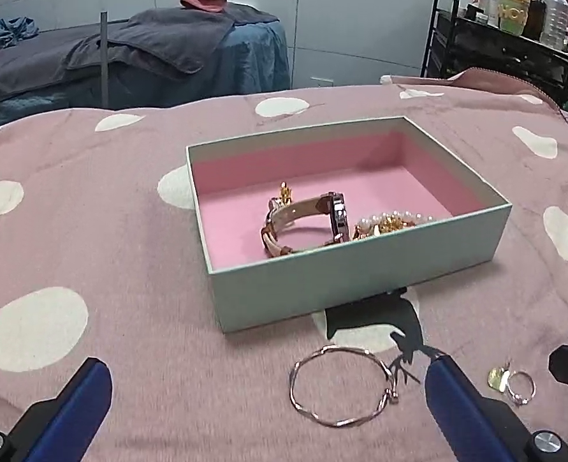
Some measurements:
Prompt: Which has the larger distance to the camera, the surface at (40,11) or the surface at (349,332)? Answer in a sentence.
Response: Comparing the surface at (40,11) with the surface at (349,332), the object at greater depth is the surface at (40,11).

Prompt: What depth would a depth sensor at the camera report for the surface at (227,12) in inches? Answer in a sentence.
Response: The depth at the surface at (227,12) is 36.0in.

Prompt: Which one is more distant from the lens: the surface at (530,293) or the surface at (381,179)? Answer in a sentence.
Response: Of the surface at (530,293) and the surface at (381,179), the one sitting further away is the surface at (381,179).

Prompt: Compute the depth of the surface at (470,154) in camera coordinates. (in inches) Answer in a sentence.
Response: Measured from the camera, the surface at (470,154) is 14.9in away.

